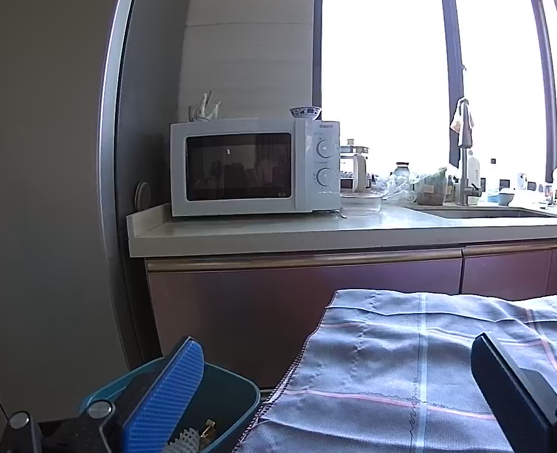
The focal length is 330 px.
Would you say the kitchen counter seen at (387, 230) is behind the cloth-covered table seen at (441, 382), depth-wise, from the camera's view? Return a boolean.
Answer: true
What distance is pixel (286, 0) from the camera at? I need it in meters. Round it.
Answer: 1.11 m
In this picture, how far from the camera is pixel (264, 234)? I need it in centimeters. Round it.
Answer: 66 cm
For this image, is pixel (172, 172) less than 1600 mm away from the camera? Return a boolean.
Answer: true
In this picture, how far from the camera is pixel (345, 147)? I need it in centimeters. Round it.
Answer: 114 cm
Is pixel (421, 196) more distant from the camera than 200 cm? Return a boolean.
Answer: false
